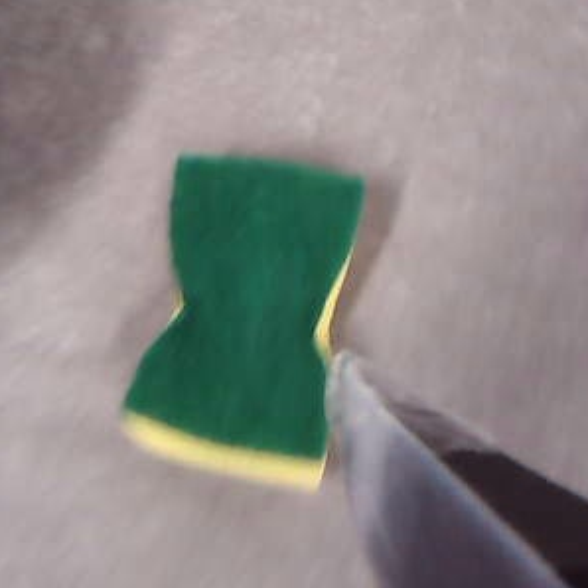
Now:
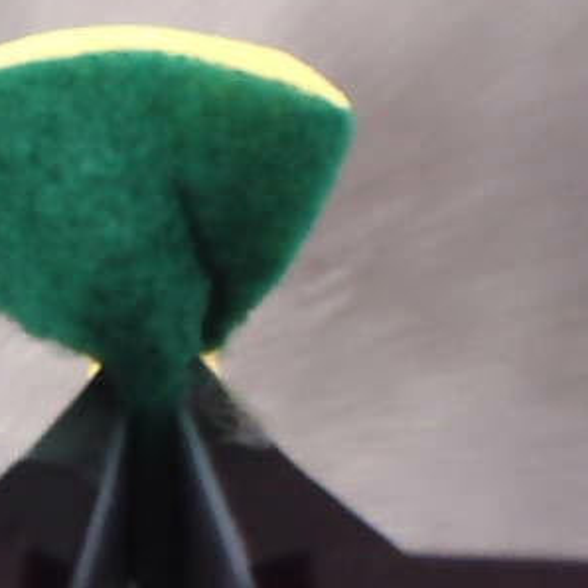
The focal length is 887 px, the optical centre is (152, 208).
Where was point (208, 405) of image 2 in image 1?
on the gripper
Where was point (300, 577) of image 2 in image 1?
on the gripper
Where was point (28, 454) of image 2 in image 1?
on the gripper
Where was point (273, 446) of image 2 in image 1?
on the gripper
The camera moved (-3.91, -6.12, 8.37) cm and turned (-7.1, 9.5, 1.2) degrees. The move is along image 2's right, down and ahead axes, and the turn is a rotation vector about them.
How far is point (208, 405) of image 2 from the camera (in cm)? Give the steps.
Same point in image 1: it moves with the camera, so can't triangulate
Estimated depth ≈ 11.2 cm
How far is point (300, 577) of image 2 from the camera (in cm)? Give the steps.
Same point in image 1: it moves with the camera, so can't triangulate
Estimated depth ≈ 6.0 cm
